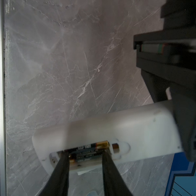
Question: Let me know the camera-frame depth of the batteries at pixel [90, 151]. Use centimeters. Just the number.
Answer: 10

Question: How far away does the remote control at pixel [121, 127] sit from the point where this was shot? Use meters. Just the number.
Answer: 0.09

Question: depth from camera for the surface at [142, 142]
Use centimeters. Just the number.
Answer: 10

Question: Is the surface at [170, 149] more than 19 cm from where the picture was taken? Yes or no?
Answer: No

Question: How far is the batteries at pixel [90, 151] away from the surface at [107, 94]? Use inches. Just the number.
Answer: 9

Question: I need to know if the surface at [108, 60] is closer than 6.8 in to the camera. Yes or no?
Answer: No

